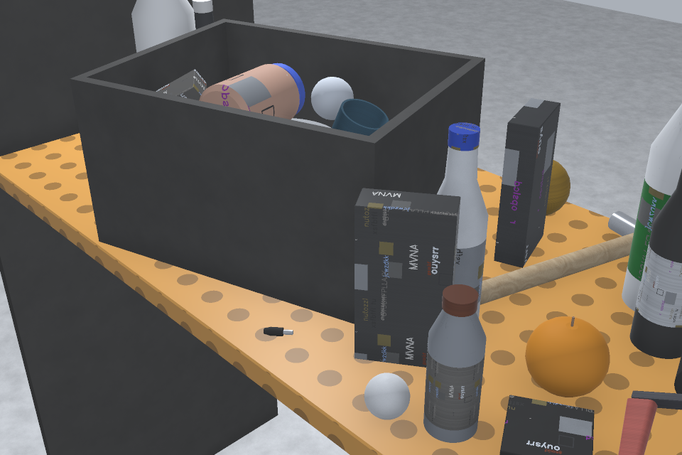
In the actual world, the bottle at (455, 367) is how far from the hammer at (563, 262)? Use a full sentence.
distance from the bottle at (455, 367) to the hammer at (563, 262) is roughly 32.1 centimeters
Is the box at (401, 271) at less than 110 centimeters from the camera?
yep
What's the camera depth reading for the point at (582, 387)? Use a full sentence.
The depth of the point at (582, 387) is 74.5 centimeters.
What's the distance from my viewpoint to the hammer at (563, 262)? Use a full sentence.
The hammer at (563, 262) has a depth from the camera of 94.8 centimeters.
